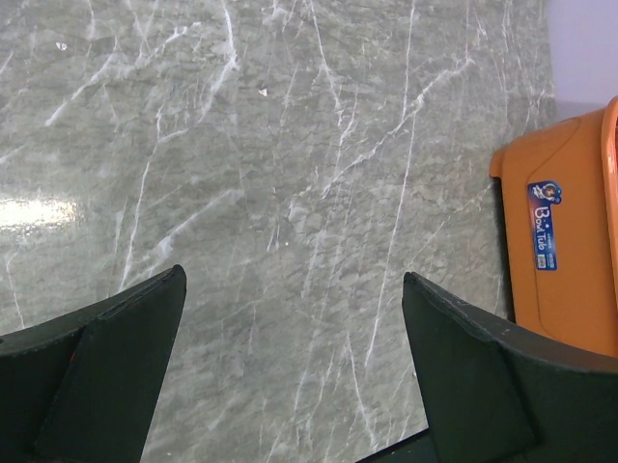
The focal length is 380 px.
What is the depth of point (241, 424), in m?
0.360
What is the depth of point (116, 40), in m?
0.322
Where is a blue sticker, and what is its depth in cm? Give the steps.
Location: (544, 195)
Endpoints: (545, 181), (545, 270)
Apparent size = 270 - 181 = 89 px
Physical size ≈ 12.0 cm
Distance = focal length * physical size / apparent size = 380 * 12.0 / 89 = 51.2 cm
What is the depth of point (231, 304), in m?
0.361
